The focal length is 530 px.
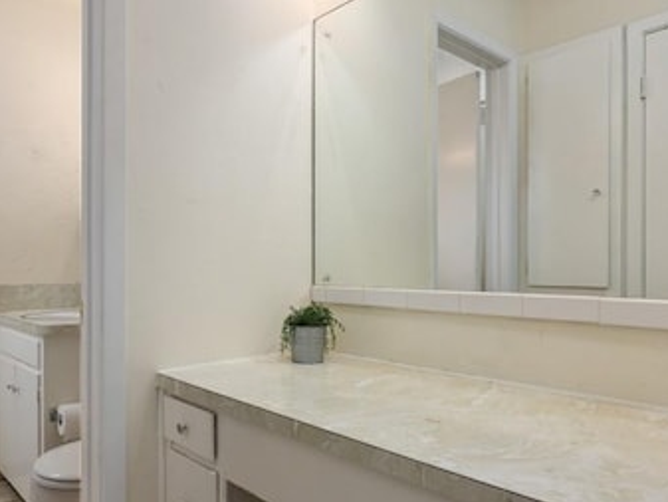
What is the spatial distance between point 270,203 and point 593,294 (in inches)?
34.7

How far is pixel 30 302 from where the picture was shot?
97.8 inches

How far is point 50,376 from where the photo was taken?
6.13 ft

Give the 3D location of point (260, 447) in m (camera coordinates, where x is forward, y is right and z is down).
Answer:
(1.04, -0.15, 0.39)

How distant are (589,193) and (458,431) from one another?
24.5 inches

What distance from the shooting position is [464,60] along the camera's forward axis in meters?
1.43

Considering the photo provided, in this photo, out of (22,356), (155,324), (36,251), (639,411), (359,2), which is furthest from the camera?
(36,251)

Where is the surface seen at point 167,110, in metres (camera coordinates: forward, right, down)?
(1.34, -0.43, -0.36)

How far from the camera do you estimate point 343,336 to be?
166 cm

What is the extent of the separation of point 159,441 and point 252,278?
510 millimetres

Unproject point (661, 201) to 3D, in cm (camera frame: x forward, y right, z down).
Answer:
(112, 63, -10)

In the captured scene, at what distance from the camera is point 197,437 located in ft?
3.86

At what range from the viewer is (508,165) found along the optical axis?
4.43 feet

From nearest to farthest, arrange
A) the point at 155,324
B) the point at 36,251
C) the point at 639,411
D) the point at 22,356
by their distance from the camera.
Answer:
the point at 639,411
the point at 155,324
the point at 22,356
the point at 36,251

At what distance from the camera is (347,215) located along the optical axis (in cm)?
168

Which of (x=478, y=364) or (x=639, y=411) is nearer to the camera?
(x=639, y=411)

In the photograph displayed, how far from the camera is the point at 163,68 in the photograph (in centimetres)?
134

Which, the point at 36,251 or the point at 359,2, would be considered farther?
the point at 36,251

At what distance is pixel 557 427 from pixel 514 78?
2.65ft

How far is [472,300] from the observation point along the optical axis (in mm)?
1344

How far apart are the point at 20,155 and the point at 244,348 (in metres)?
1.75

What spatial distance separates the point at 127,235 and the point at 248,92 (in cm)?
57

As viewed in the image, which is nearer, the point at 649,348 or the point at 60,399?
the point at 649,348
